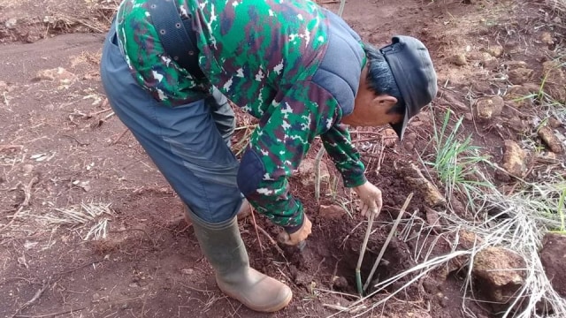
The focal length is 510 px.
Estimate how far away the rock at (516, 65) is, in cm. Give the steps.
Endpoints: (504, 66), (527, 63)
True size ≈ 15.1 cm
Apparent size = √((527 - 504)² + (66 - 63)²) = 23 px
Depth = focal length × true size / apparent size = 510 × 15.1 / 23 = 334.8 cm
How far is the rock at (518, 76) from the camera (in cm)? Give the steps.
Endpoints: (508, 78), (532, 71)
True size ≈ 15.7 cm
Apparent size = √((532 - 508)² + (78 - 71)²) = 25 px
Depth = focal length × true size / apparent size = 510 × 15.7 / 25 = 320.3 cm
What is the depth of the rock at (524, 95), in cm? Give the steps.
Endpoints: (504, 96), (539, 91)
True size ≈ 21.2 cm
Apparent size = √((539 - 504)² + (96 - 91)²) = 35 px
Depth = focal length × true size / apparent size = 510 × 21.2 / 35 = 308.9 cm
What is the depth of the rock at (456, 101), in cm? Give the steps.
Endpoints: (441, 90), (467, 110)
True size ≈ 18.9 cm
Apparent size = √((467 - 441)² + (110 - 90)²) = 33 px
Depth = focal length × true size / apparent size = 510 × 18.9 / 33 = 292.1 cm
